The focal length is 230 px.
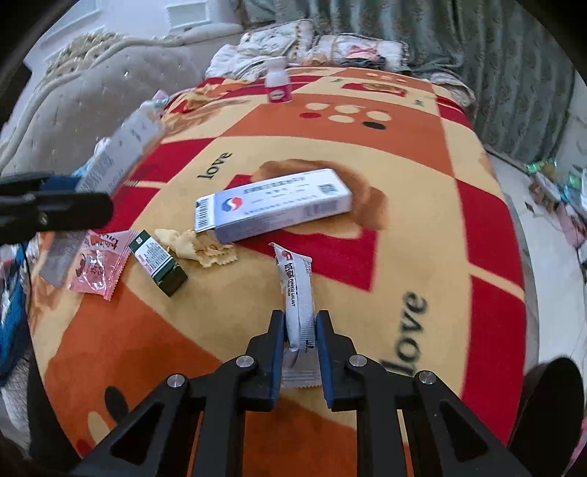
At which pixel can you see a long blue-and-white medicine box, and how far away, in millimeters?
(275, 206), 167 millimeters

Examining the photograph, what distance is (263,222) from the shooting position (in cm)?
16.9

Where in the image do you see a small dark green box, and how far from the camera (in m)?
(158,262), 0.150 m

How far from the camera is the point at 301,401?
110 mm

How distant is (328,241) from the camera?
0.559 ft

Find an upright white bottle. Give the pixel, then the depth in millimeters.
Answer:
[277,83], 340 millimeters

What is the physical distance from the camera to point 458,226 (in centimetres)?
16.5

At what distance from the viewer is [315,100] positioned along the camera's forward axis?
36.5 centimetres

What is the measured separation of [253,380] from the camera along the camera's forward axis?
0.068 meters

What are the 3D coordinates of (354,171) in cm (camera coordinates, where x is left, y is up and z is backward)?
(-6.2, 9.3, -21.7)

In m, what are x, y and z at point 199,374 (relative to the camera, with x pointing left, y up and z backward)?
(0.061, -0.073, -0.122)

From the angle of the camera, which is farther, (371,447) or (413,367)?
(413,367)

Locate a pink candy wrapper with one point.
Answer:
(97,268)

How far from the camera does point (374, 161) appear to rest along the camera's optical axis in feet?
0.739

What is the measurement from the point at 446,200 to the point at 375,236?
0.325 ft

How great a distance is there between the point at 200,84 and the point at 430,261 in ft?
4.483

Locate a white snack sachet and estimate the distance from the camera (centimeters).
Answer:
[297, 290], 11.5 centimeters

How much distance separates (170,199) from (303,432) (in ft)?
0.854

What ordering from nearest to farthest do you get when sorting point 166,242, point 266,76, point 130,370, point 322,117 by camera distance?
point 130,370 < point 166,242 < point 322,117 < point 266,76

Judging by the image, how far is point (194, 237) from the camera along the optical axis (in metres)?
0.166

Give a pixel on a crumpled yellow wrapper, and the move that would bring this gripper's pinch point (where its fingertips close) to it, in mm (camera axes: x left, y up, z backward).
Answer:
[194,246], offset (79, 48, -35)

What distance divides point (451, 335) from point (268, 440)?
131 millimetres

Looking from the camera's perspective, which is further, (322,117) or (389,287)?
(322,117)
